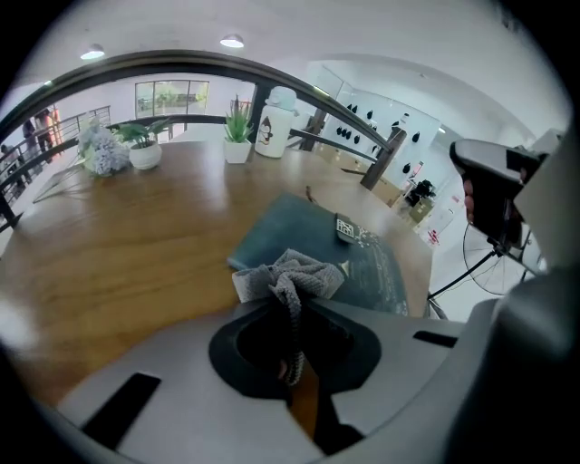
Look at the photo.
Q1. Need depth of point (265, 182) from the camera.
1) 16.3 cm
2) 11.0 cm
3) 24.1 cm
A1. 3

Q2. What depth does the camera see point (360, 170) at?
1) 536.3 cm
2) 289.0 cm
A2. 2

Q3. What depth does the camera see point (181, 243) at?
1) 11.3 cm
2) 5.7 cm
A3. 1

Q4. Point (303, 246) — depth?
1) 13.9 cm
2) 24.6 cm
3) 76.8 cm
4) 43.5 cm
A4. 1

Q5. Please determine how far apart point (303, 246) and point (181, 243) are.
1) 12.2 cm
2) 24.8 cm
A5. 1

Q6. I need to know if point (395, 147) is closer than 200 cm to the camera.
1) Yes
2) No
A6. 1

